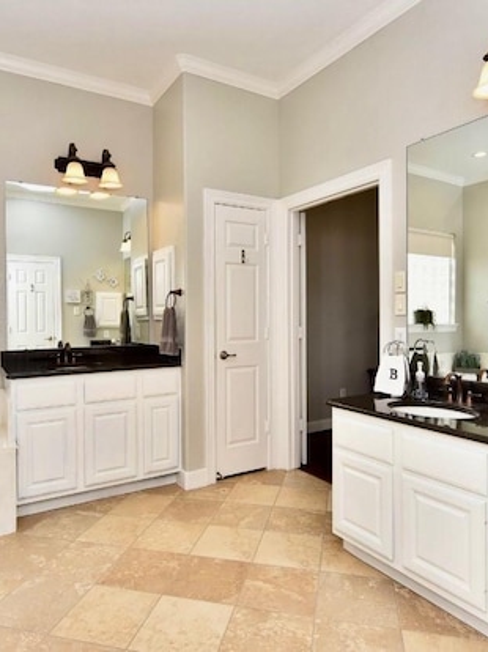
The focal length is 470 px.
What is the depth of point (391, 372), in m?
2.46
